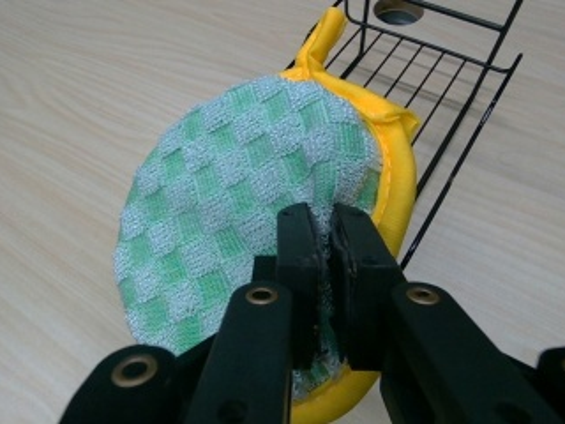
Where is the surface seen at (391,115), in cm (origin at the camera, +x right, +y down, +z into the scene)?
(3.4, -3.0, 11.8)

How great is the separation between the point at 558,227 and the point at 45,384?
349 millimetres

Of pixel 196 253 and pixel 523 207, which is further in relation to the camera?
pixel 523 207

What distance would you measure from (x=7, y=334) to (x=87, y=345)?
5.9cm

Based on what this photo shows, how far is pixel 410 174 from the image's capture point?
112 millimetres

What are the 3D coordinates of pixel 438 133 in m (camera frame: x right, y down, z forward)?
(0.125, -0.063, 0.304)

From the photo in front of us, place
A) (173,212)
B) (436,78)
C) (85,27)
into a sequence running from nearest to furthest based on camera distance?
(173,212)
(436,78)
(85,27)

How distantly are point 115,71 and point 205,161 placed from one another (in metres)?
0.31

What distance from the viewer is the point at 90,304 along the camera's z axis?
10.28 inches

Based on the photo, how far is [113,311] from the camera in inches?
10.13

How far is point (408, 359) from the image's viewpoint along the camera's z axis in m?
0.06

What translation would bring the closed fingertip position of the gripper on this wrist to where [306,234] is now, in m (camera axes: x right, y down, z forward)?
(-0.004, -0.001, -0.025)

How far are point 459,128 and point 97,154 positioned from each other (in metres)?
0.30

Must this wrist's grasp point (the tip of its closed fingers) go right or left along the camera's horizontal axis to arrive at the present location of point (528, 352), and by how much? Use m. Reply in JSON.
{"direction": "right", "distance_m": 0.134}

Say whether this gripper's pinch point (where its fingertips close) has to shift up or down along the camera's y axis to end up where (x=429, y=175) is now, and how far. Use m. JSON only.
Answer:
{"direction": "up", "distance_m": 0.033}

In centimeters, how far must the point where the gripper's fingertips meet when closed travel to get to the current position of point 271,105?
4.2

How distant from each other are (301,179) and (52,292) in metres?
0.24

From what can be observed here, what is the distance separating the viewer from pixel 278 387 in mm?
51

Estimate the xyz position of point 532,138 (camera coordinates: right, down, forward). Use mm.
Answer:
(193, -57, 293)

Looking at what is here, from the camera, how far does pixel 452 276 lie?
247 mm

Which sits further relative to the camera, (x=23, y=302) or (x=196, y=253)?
(x=23, y=302)

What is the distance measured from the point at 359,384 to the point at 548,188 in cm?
25.6

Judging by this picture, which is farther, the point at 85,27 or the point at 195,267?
the point at 85,27

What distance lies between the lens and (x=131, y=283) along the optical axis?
0.431 ft

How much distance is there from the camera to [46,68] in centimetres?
38.9

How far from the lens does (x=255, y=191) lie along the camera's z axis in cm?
11.2

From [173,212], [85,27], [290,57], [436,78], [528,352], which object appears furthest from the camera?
[85,27]
